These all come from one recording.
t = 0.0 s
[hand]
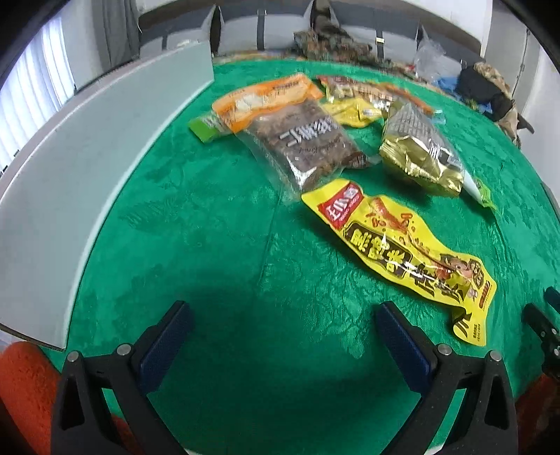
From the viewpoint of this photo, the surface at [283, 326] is 11 centimeters away.
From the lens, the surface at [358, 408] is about 8 centimeters away.
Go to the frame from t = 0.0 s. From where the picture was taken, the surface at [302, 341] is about 10 centimeters away.
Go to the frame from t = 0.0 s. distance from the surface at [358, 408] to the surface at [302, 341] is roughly 5 centimeters
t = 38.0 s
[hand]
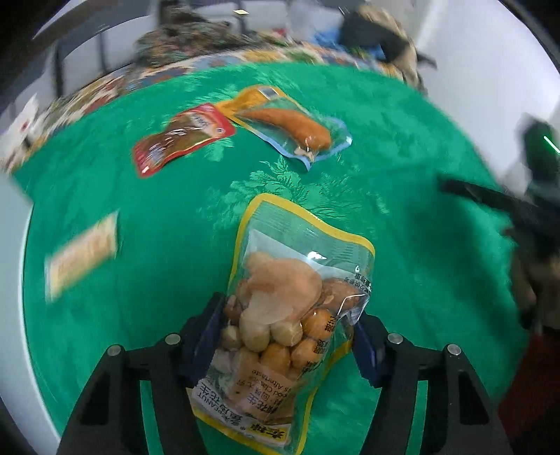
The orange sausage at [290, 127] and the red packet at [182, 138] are 12 centimeters apart.
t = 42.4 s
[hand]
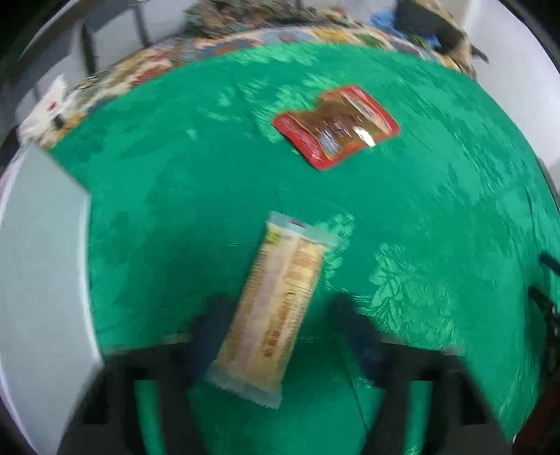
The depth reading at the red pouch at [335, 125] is 16 centimeters.
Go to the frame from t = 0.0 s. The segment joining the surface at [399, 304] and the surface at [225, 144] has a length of 20 centimeters.
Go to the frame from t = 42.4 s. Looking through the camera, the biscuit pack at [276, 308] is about 12 centimeters away.
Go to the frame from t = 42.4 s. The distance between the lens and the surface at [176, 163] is 17 centimeters.
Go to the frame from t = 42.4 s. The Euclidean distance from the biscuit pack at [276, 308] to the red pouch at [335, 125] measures 15 centimeters.
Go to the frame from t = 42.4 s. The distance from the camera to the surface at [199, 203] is 15 centimeters.
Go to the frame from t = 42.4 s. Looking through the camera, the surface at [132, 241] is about 14 centimeters away.
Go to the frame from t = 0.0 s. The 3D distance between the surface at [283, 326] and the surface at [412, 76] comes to 125 centimeters.
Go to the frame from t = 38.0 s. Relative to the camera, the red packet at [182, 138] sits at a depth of 20 centimeters.
